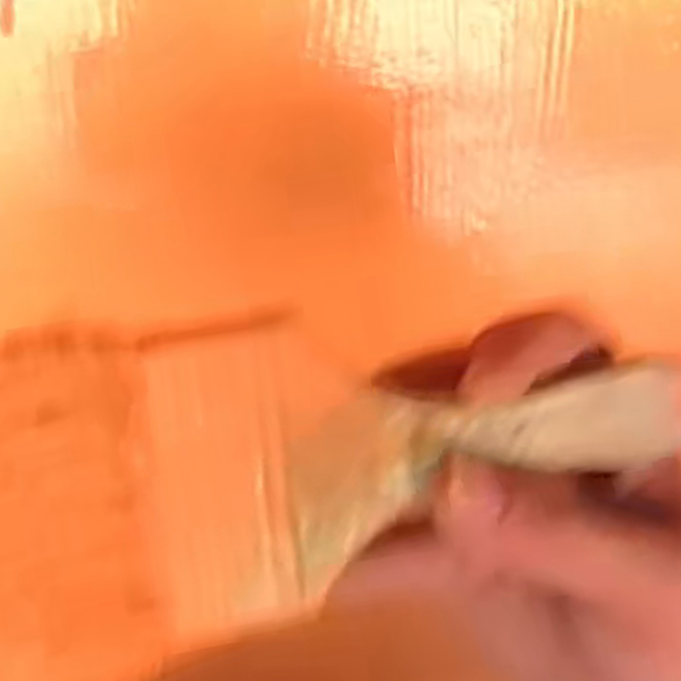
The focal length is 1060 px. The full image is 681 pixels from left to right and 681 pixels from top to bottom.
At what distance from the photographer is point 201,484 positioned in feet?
0.73

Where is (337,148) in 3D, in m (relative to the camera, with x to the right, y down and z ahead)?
(-0.001, -0.079, 0.434)

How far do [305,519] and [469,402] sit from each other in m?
0.04

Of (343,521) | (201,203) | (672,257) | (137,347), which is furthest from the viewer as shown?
(672,257)

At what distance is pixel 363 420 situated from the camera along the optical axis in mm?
233

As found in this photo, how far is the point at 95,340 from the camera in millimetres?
211

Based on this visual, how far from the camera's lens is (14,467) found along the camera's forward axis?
0.679ft

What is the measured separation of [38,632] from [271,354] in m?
0.07

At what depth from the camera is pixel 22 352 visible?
0.680ft

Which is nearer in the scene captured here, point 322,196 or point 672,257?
point 322,196

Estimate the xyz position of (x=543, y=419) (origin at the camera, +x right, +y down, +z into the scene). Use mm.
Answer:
(47, 18, 249)

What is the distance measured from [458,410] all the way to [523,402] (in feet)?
0.06

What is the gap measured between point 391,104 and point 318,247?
0.07 m

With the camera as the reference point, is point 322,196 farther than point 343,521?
Yes

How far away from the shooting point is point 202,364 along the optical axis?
219 millimetres

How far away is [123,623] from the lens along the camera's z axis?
22.3 centimetres

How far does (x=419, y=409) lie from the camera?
0.779 ft

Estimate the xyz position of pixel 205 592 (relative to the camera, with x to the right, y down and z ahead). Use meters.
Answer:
(-0.029, 0.054, 0.229)

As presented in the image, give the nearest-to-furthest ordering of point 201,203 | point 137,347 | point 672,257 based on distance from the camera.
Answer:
point 137,347 < point 201,203 < point 672,257

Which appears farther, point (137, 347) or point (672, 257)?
point (672, 257)

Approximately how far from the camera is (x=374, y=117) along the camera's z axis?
0.43 m

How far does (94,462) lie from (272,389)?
0.04 metres
